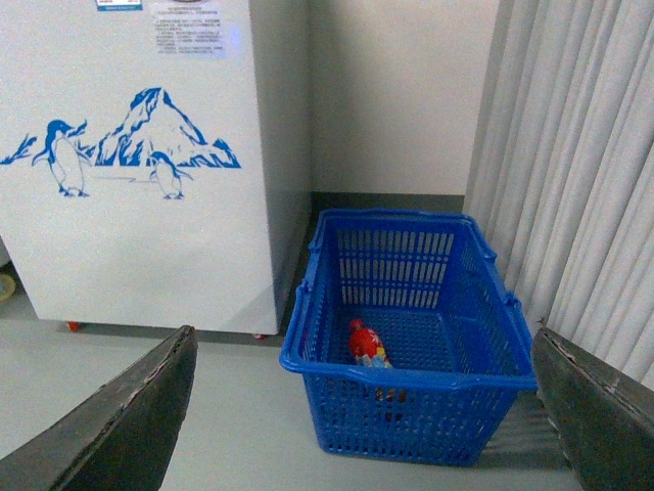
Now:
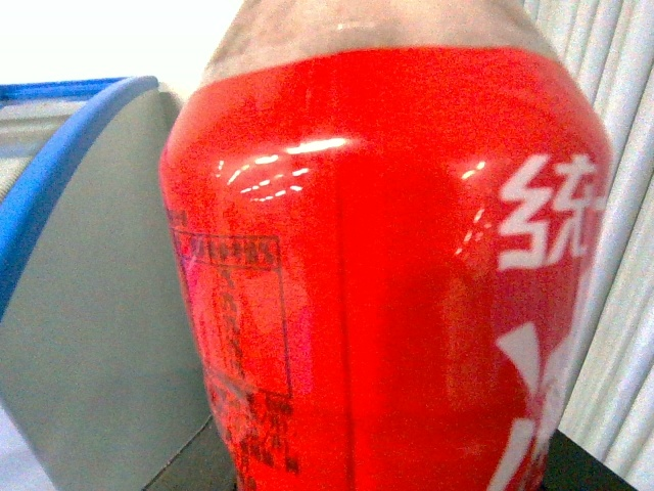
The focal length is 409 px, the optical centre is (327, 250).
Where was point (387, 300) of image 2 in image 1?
out of view
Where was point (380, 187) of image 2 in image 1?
out of view
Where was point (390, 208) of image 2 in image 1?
out of view
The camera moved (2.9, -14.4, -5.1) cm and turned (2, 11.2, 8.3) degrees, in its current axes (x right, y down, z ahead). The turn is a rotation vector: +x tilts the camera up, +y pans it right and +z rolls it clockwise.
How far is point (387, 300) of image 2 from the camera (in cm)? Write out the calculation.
Match in image 1: out of view, so can't triangulate
Estimated depth: about 8.1 cm
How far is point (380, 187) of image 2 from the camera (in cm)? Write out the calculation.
Match in image 1: out of view, so can't triangulate
Estimated depth: about 8.3 cm
